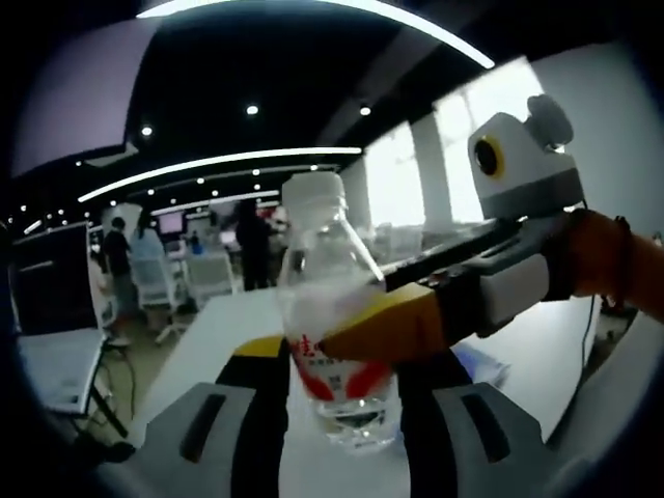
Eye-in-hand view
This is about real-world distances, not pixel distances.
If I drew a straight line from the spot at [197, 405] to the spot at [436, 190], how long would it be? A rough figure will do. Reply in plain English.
Close to 3.34 meters.

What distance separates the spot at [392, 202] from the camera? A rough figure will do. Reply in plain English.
About 4.00 meters.

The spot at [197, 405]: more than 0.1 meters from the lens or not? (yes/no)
no

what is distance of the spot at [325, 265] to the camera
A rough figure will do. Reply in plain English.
Around 0.10 meters.

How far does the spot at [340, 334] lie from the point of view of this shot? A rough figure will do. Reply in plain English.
About 0.07 meters from the camera.

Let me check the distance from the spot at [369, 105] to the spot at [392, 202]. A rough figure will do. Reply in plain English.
1.83 meters

